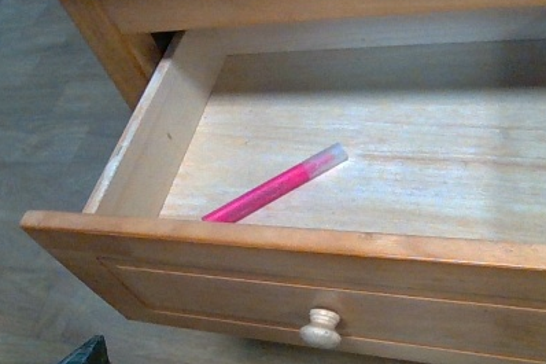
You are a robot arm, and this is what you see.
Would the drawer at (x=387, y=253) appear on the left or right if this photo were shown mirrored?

Left.

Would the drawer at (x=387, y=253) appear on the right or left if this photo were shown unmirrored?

Right.

